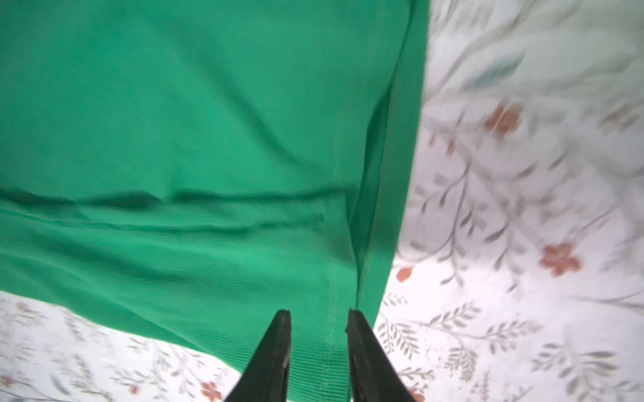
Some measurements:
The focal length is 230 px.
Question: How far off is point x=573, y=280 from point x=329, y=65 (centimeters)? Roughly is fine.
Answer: 17 centimeters

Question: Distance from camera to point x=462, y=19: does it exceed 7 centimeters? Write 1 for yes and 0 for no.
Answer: 1

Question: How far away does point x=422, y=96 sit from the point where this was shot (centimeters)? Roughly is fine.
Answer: 12 centimeters

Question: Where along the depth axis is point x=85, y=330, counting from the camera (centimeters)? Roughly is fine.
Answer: 20 centimeters

